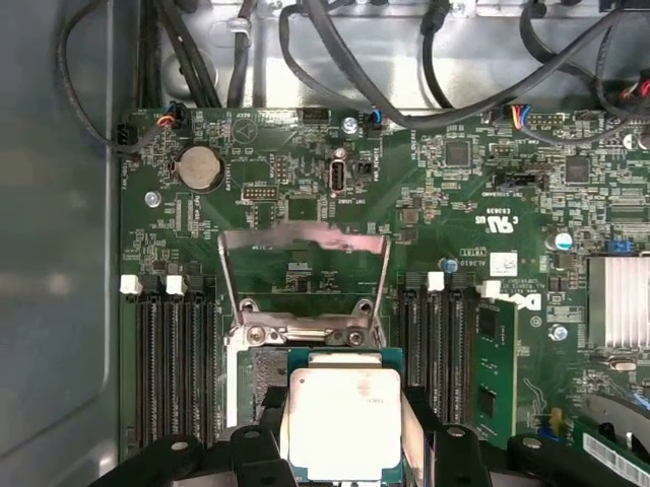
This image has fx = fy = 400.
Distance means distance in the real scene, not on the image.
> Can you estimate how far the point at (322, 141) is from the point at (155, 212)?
8.7 cm.
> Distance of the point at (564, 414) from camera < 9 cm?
No.
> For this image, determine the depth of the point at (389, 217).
19.3 cm.
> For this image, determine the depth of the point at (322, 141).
19.3 cm.
